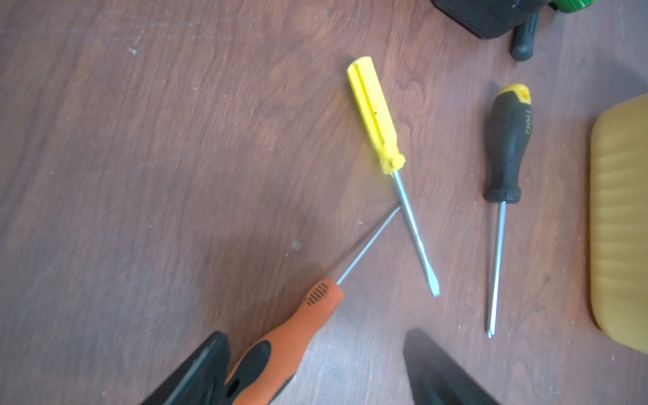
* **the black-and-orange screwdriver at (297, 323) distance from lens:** 4.9 in
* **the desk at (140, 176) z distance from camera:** 4.6 in
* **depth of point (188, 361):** 2.9 in
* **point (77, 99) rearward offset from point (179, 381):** 1.8 in
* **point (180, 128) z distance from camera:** 4.8 in
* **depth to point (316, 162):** 5.7 in
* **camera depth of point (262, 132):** 5.3 in
